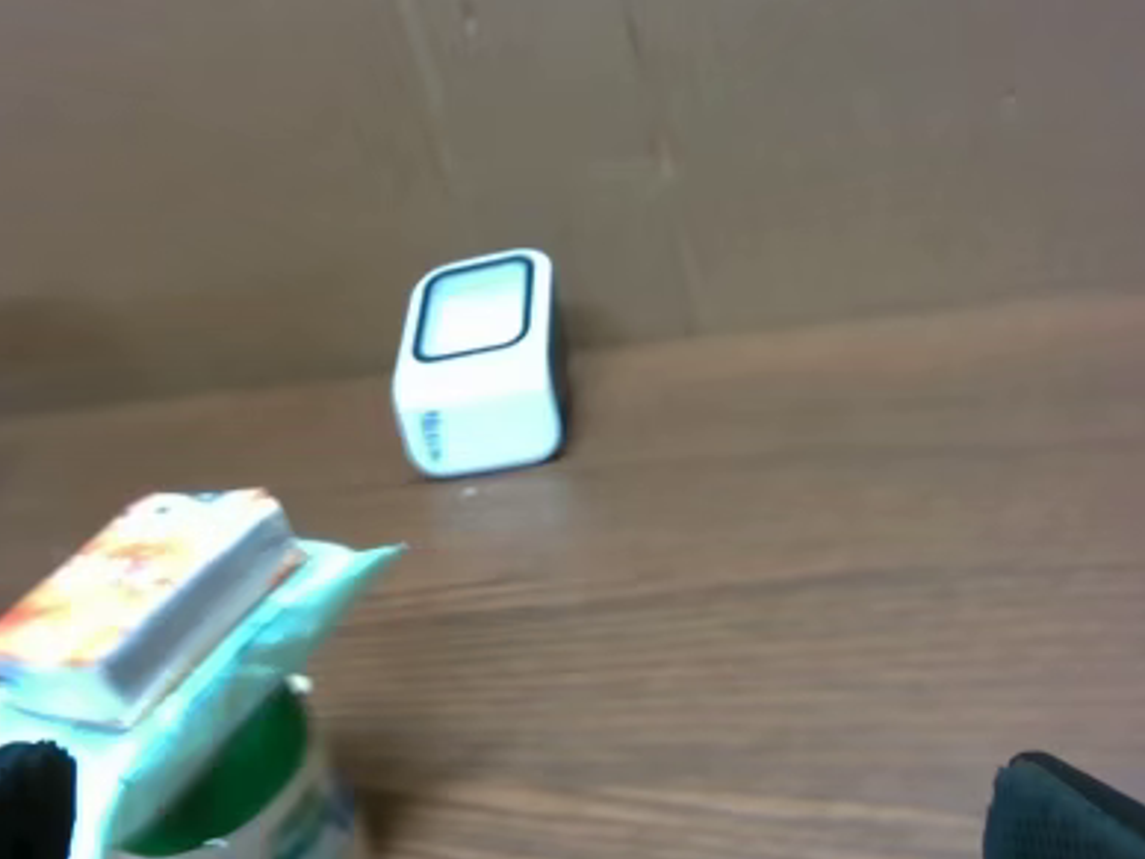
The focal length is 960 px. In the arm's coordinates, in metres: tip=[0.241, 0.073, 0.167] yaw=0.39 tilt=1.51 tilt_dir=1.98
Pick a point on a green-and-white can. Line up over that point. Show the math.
Green-and-white can: at (237, 822)
Spot straight below the gripper: below the picture
Gap right in the picture ≈ -0.118 m
Gap up in the picture ≈ 0.116 m
Picture right, in the arm's axes = (cos(yaw), sin(yaw)) = (cos(0.39), sin(0.39)) = (0.925, 0.380)
Picture up, in the arm's axes = (-sin(yaw), cos(yaw)) = (-0.380, 0.925)
Move = gap right × picture right + gap up × picture up = -0.118 × (0.925, 0.380) + 0.116 × (-0.380, 0.925) = (-0.153, 0.062) m
New position = tip + move = (0.241, 0.073) + (-0.153, 0.062) = (0.088, 0.135) m
Length of the move = √((-0.153)² + 0.062²) = 0.165 m
Already lined up (within 0.02 m)? 0.165 ≥ 0.02, so no
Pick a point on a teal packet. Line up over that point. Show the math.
Teal packet: at (225, 692)
Spot straight below the gripper: below the picture
Gap right in the picture ≈ -0.109 m
Gap up in the picture ≈ 0.127 m
Picture right, in the arm's axes = (cos(yaw), sin(yaw)) = (cos(0.39), sin(0.39)) = (0.925, 0.380)
Picture up, in the arm's axes = (-sin(yaw), cos(yaw)) = (-0.380, 0.925)
Move = gap right × picture right + gap up × picture up = -0.109 × (0.925, 0.380) + 0.127 × (-0.380, 0.925) = (-0.149, 0.076) m
New position = tip + move = (0.241, 0.073) + (-0.149, 0.076) = (0.092, 0.149) m
Length of the move = √((-0.149)² + 0.076²) = 0.167 m
Already lined up (within 0.02 m)? 0.167 ≥ 0.02, so no
